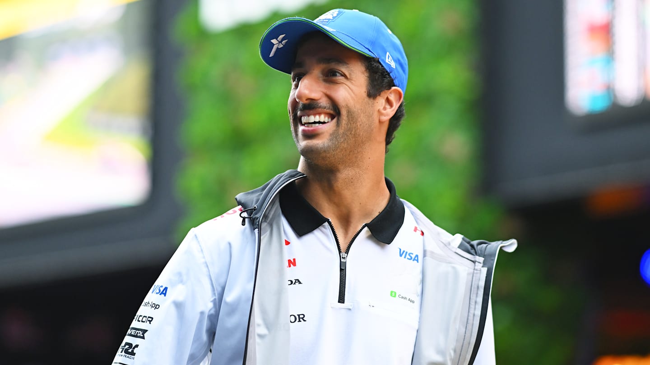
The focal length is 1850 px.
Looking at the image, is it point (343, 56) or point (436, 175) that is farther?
point (436, 175)

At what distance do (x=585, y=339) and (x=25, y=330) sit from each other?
13.6 metres

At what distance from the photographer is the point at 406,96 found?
1580cm

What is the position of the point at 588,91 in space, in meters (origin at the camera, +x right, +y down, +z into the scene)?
(1.99, -0.69, 13.97)

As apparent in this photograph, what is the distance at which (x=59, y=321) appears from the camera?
27562 mm

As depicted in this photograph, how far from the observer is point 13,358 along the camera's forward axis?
88.0 feet

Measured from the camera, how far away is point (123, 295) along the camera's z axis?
26.3 meters

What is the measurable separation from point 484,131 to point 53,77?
9.63 meters

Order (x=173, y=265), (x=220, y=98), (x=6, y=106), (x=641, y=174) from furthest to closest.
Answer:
1. (x=6, y=106)
2. (x=220, y=98)
3. (x=641, y=174)
4. (x=173, y=265)

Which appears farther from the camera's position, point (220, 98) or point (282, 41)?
point (220, 98)

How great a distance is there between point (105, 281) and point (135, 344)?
1939 centimetres

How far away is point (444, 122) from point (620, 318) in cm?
225

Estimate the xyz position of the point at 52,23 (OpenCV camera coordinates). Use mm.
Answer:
(-3502, -2048, 23797)

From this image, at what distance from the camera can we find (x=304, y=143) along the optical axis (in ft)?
19.4

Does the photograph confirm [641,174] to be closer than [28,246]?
Yes

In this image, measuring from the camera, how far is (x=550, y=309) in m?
15.2

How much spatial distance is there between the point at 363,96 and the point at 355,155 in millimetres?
197

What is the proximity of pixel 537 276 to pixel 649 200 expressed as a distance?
118 centimetres

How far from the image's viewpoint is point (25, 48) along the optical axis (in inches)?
957

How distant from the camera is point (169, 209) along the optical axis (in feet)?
68.9

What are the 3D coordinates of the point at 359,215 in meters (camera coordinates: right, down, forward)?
(0.11, 0.11, 6.17)

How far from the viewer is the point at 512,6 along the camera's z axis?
50.4 feet

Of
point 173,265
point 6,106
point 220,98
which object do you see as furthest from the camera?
point 6,106
